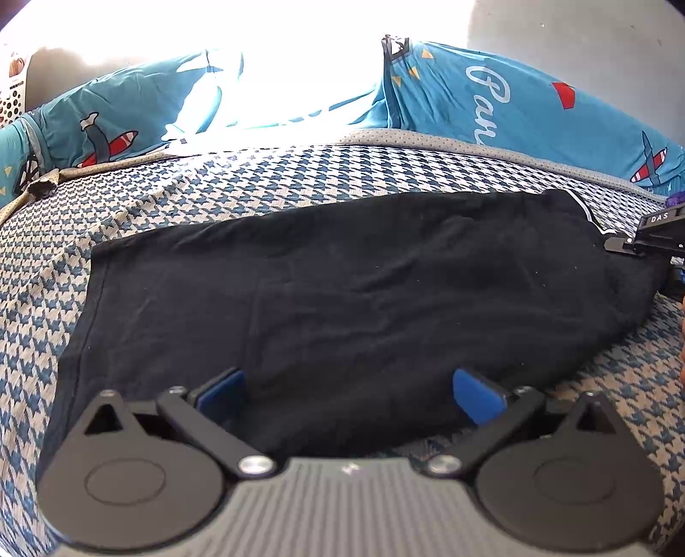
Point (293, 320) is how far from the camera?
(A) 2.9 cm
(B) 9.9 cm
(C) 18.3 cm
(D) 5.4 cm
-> C
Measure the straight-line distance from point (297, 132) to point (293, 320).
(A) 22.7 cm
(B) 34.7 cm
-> B
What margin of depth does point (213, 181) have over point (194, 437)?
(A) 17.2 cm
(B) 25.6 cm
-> B
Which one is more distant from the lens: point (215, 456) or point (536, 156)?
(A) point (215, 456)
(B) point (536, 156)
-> B
